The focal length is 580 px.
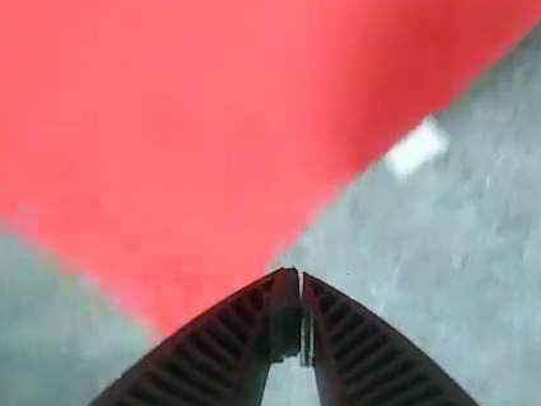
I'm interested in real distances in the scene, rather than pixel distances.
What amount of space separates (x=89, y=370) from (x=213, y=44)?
0.427 feet

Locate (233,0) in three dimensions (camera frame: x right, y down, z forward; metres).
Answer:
(-0.010, -0.053, 0.154)

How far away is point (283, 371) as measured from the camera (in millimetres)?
210

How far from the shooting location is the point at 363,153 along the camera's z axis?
169 millimetres

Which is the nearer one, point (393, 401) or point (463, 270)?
point (393, 401)

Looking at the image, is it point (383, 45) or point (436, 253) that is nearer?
point (383, 45)

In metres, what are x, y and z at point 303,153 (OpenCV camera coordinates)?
(0.010, -0.015, 0.171)

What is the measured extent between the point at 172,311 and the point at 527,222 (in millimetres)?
121

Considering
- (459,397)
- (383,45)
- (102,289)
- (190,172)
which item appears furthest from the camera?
(102,289)

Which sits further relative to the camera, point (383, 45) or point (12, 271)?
point (12, 271)

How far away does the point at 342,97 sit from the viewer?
162mm

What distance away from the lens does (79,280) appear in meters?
0.203

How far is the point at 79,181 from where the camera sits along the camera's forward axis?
185 millimetres

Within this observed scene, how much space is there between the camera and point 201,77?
16.5 centimetres

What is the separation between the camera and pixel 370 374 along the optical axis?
9.7cm

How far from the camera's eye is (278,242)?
7.34 inches

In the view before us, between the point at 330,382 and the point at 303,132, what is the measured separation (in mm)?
88

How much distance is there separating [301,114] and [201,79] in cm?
3.0

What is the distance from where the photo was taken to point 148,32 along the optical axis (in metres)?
0.161

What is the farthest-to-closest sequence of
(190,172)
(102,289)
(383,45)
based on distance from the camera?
1. (102,289)
2. (190,172)
3. (383,45)

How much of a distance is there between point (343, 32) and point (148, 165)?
2.77 inches

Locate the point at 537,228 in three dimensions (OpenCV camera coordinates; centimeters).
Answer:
(8.3, 0.8, 17.3)
